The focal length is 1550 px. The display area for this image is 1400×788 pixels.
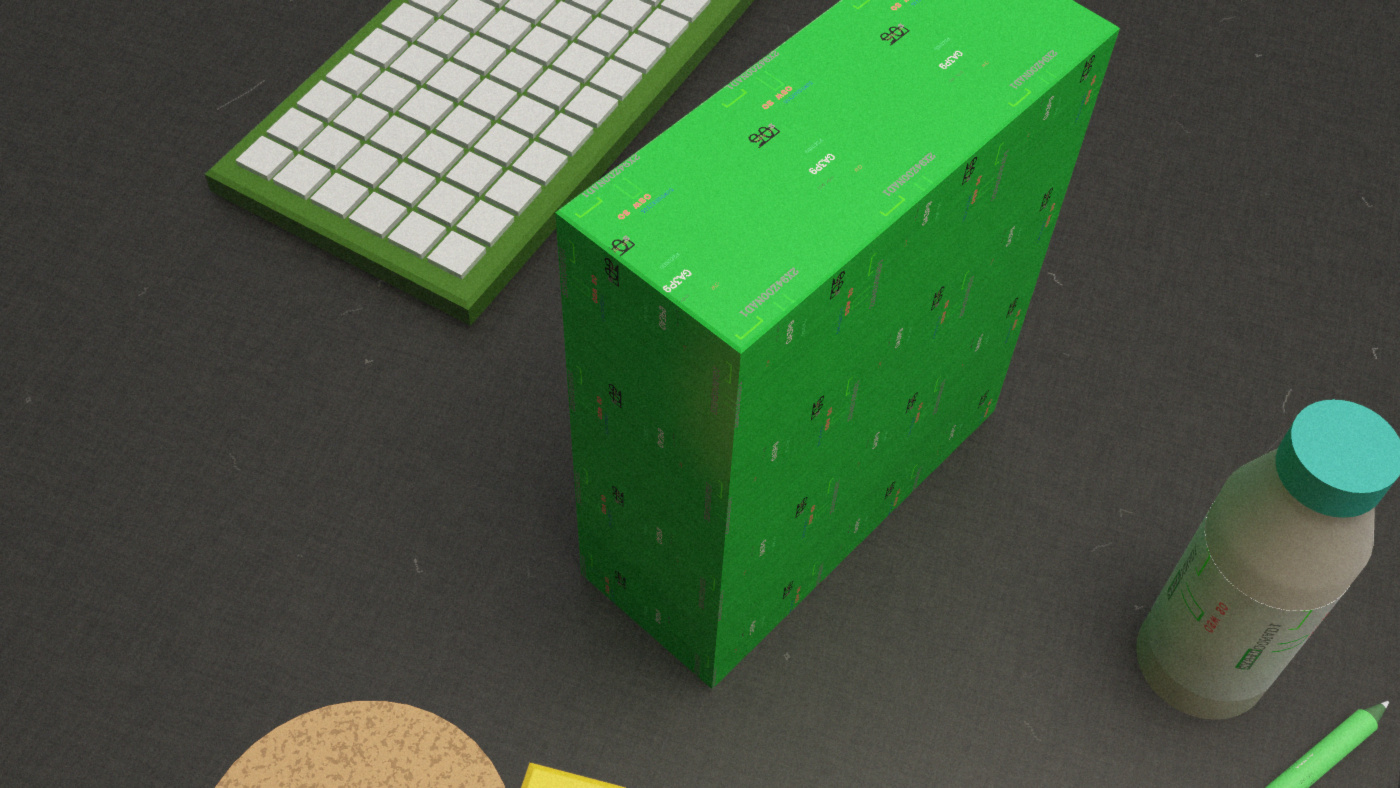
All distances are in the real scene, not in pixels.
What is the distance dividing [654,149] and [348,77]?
29.8 centimetres

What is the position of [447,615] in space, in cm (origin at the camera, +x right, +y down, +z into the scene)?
(-8.6, 7.6, 53.0)

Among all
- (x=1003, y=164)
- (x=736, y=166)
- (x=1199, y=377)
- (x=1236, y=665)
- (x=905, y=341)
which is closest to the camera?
(x=736, y=166)

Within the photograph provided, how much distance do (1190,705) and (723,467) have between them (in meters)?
0.21

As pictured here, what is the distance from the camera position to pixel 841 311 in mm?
395

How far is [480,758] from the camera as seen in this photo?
0.50m

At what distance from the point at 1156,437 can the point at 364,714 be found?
0.993 ft

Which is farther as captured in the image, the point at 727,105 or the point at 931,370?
the point at 931,370

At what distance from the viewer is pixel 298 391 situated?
1.905 feet

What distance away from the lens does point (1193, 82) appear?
27.13 inches

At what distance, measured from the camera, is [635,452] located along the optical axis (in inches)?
17.34

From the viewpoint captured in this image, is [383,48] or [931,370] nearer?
[931,370]

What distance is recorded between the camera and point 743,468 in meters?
0.41

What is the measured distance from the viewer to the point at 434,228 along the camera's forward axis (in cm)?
60.6

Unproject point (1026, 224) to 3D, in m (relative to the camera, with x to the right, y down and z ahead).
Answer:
(0.099, -0.052, 0.472)

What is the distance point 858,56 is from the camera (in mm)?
418

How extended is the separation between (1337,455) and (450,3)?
16.91 inches
